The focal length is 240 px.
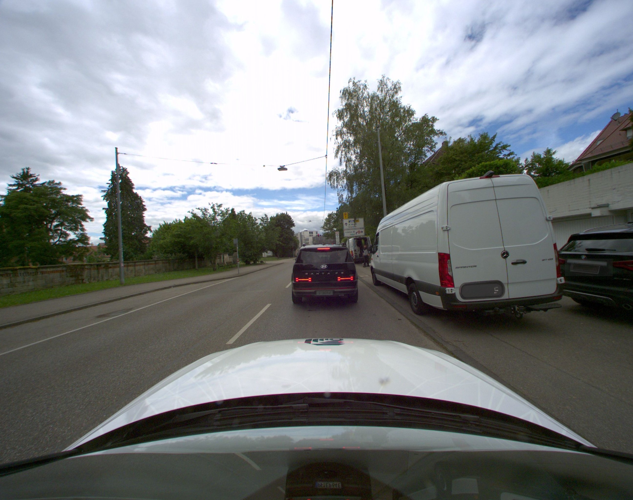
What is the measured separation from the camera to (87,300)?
32.4 ft

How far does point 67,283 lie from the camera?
1416 cm

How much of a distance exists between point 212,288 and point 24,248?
41.3 m

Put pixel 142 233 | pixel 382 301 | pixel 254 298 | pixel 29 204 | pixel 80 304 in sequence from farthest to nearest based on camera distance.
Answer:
1. pixel 142 233
2. pixel 29 204
3. pixel 80 304
4. pixel 254 298
5. pixel 382 301

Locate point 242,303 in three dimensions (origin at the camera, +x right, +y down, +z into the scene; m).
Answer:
(-2.34, 1.61, 7.06)

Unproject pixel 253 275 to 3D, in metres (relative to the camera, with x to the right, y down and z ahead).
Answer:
(-5.24, 2.06, 18.36)

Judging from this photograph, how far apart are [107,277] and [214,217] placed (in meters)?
8.90

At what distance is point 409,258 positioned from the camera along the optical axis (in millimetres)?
5340

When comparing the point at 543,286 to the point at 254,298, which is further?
the point at 254,298

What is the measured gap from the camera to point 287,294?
8296 millimetres

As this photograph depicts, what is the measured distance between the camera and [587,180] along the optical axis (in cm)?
817

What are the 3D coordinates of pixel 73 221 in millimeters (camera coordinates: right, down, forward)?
(-39894, -4395, 38137)

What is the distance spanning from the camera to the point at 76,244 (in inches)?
1718

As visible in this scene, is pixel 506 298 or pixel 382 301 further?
pixel 382 301

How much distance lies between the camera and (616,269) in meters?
3.82

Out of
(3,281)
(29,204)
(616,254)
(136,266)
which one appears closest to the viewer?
(616,254)

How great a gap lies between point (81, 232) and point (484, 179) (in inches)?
2192

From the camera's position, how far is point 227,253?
4303cm

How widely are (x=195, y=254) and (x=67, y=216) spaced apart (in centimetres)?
2929

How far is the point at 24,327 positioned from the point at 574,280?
13.0m

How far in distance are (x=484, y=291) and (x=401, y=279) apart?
7.25 feet

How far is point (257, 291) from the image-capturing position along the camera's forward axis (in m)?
9.23

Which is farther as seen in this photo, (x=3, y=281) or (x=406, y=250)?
(x=3, y=281)
